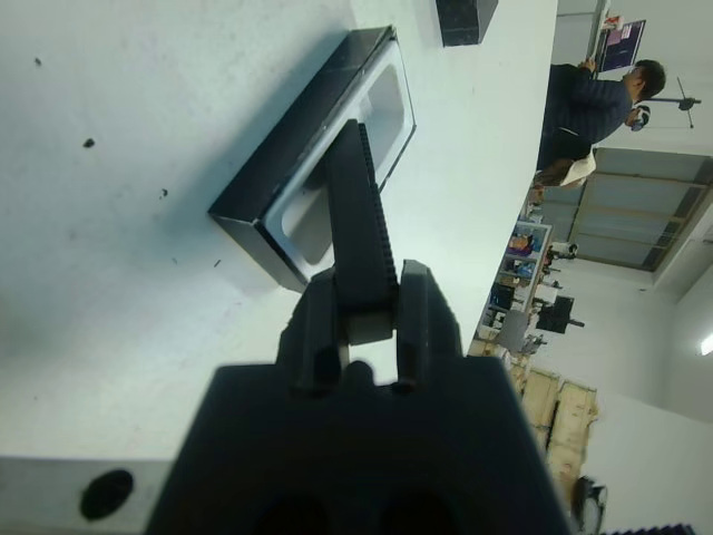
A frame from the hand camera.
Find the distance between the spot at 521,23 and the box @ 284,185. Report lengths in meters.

It comes to 0.478 meters.

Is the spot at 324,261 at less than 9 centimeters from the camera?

Nope

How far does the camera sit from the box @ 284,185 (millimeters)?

Close to 110 millimeters.

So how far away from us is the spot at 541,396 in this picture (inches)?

Approximately 142.4 inches.

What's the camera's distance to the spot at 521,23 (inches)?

Approximately 16.2 inches.

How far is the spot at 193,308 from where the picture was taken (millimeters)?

I'd say 117 millimeters.

